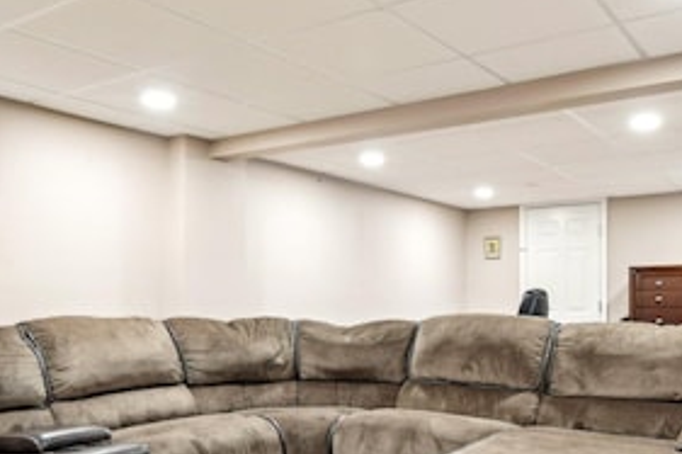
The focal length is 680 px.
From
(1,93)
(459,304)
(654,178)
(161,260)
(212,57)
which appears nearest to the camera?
(212,57)

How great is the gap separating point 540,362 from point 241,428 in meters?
1.59

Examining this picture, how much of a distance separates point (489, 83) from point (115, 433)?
2.55 meters

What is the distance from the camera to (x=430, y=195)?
7.23 meters

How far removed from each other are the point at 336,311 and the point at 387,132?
257cm

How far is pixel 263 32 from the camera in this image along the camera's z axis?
117 inches

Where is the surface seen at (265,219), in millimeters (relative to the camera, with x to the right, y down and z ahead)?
(-605, -36, 5690)

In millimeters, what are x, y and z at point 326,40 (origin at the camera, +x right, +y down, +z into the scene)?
(-51, -796, 3042)

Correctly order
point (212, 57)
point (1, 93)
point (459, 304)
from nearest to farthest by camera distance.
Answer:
1. point (212, 57)
2. point (1, 93)
3. point (459, 304)

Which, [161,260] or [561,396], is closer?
[561,396]

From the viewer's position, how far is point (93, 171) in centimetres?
438

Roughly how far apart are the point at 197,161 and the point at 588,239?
176 inches

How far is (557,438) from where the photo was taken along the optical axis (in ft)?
9.34

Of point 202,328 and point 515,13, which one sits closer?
point 515,13

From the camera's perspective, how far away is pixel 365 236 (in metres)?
6.75

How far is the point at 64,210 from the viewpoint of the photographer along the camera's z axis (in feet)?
13.8

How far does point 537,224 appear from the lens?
7.69m

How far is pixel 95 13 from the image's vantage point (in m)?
2.81

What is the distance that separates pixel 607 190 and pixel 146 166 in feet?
14.5

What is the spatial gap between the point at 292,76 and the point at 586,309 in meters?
4.97

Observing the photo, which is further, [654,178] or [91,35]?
[654,178]

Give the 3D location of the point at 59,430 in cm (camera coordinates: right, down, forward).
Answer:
(-117, 86, 284)

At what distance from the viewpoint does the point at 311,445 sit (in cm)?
352
